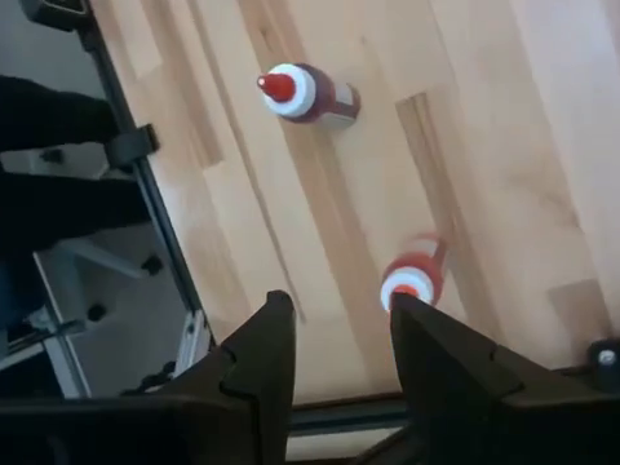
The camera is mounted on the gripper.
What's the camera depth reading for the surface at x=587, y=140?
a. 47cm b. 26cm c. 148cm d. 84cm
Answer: b
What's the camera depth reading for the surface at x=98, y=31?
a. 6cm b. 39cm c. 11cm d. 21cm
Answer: b
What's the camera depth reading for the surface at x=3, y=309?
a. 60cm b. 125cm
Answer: b
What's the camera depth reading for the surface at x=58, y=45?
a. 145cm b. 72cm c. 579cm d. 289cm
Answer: a
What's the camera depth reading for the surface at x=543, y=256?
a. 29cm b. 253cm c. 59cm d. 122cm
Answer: a
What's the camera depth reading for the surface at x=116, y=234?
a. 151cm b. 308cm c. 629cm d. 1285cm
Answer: a
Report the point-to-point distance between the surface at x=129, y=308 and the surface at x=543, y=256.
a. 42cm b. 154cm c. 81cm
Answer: b
